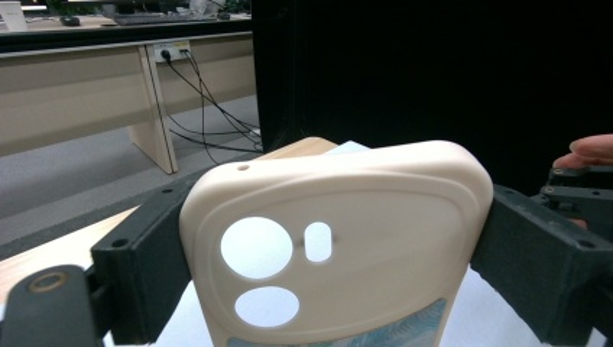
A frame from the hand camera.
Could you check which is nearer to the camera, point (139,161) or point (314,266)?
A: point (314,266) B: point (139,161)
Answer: A
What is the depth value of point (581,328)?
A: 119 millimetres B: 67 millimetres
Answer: B
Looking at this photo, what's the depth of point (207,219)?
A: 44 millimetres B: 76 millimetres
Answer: B
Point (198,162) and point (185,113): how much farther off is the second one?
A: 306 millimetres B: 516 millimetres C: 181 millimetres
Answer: B
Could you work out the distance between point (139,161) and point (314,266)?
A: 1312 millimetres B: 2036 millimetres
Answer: B
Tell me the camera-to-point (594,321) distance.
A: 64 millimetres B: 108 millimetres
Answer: A
